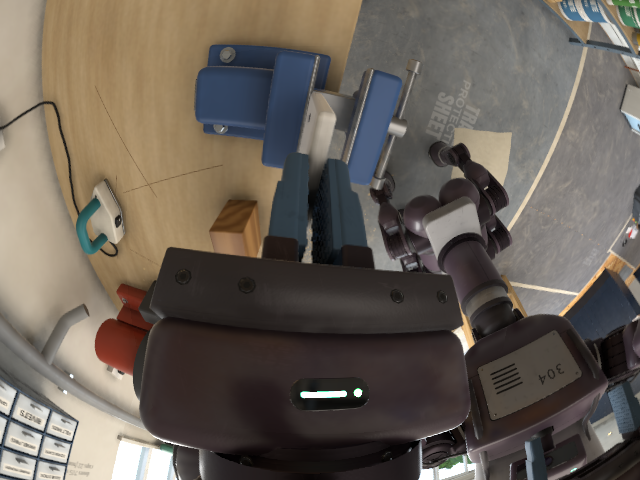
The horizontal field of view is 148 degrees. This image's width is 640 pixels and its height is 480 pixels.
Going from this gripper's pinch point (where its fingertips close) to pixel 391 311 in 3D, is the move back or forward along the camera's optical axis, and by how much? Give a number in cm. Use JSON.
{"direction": "back", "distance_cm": 6.1}

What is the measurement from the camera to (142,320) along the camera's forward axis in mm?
565

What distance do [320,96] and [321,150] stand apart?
6.1 centimetres

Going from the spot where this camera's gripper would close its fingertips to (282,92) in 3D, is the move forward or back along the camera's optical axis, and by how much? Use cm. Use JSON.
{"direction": "forward", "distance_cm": 5.1}

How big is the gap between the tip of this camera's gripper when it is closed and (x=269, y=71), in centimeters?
17.2

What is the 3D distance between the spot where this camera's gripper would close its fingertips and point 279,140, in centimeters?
10.3

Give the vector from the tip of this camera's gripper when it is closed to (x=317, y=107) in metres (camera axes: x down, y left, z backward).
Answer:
(-0.036, -0.004, 0.017)

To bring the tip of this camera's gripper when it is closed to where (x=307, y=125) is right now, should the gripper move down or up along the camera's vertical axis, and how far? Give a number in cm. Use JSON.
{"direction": "up", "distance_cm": 4.4}

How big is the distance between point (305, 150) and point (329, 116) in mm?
36

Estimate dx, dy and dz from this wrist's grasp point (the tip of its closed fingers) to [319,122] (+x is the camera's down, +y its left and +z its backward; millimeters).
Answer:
(-23, -5, 26)

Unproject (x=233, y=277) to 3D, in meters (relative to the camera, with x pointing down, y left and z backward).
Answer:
(0.010, 0.023, -0.062)

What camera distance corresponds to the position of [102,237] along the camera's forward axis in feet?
1.28

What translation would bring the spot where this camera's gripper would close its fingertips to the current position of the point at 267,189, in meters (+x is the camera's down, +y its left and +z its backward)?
(-0.050, 0.078, -0.253)

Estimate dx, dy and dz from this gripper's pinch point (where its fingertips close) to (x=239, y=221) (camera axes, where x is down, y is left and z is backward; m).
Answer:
(0.003, 0.111, -0.216)

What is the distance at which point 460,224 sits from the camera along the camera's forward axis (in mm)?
708

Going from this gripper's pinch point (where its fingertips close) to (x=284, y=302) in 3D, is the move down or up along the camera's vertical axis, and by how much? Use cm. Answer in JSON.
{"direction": "down", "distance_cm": 4.6}

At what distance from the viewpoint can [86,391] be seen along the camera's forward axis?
1.320 ft

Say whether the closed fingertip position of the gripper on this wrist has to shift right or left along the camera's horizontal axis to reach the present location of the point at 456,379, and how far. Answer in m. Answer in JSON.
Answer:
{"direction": "right", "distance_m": 0.045}

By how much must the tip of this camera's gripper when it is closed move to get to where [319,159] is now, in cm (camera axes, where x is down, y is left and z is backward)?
(-0.9, -0.5, 1.4)

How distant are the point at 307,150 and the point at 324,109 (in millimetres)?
25
